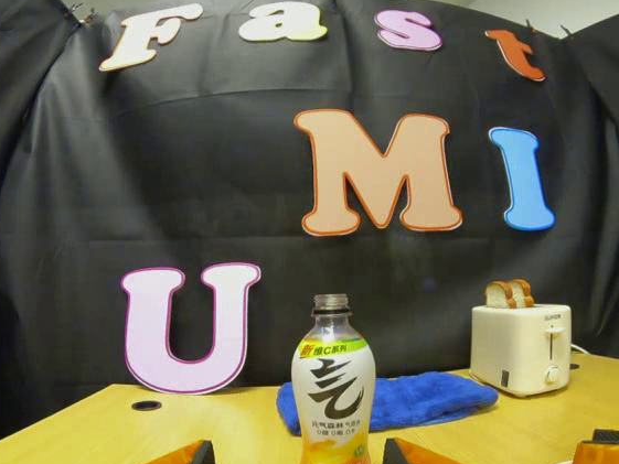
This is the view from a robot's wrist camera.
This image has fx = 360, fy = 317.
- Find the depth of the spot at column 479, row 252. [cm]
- 71.6 cm.
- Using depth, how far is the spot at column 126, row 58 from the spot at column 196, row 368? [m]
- 0.891 m.
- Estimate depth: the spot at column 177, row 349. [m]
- 0.625 m.
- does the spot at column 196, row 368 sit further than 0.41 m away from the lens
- Yes.
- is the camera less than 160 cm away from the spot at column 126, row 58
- Yes.
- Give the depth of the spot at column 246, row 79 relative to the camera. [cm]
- 76.3 cm.
